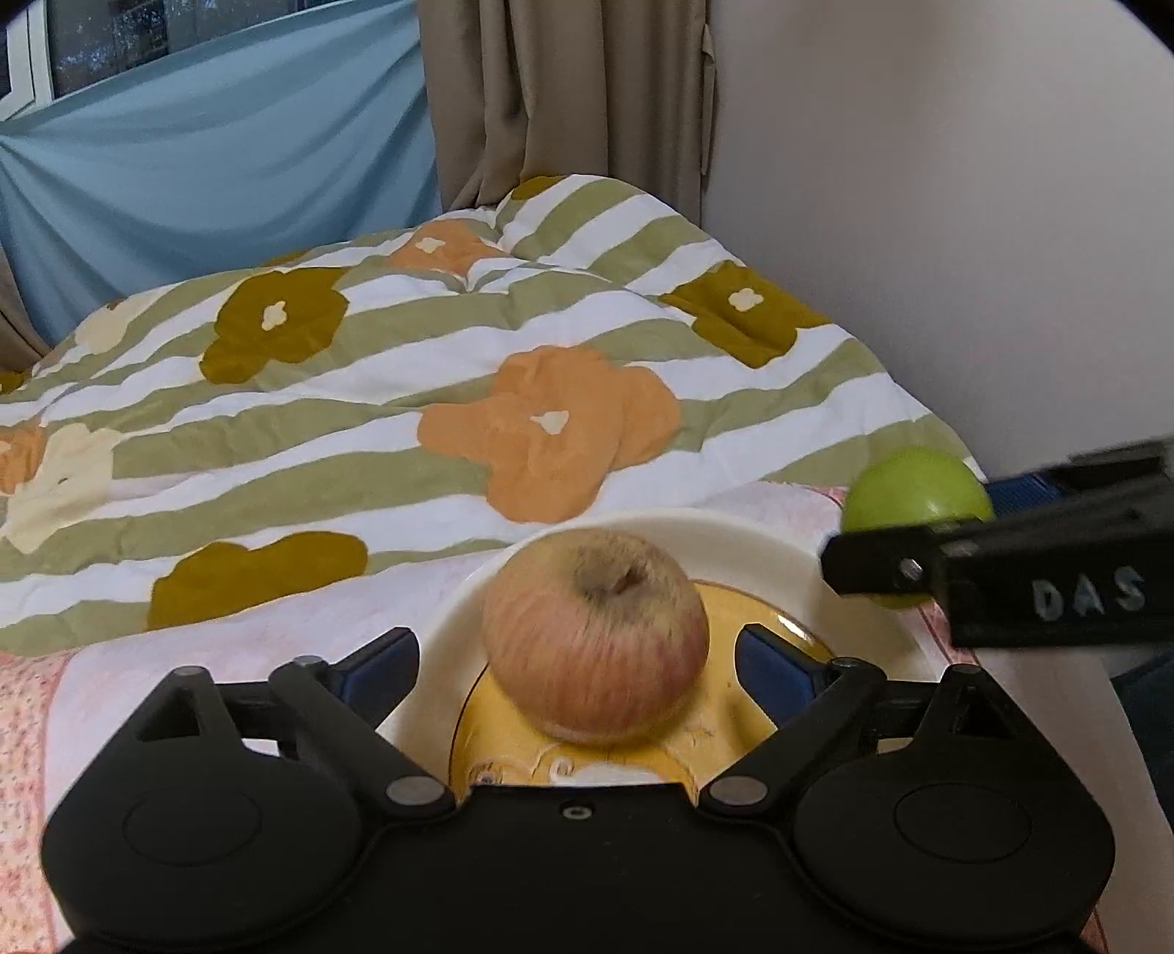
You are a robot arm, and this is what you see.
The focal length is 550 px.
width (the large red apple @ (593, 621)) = 66 millimeters
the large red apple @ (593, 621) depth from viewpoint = 151 millimeters
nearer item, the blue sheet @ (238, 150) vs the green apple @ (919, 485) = The green apple
